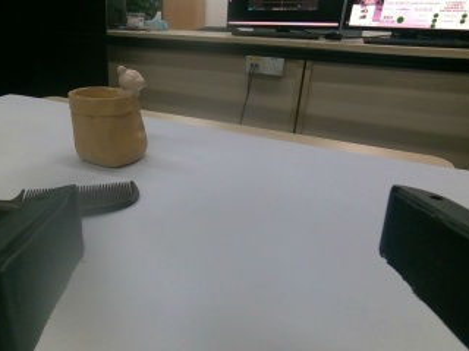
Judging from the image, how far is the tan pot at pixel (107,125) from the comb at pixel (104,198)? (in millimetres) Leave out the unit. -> 90
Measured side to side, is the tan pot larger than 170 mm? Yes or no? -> no
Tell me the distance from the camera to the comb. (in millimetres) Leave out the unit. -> 288
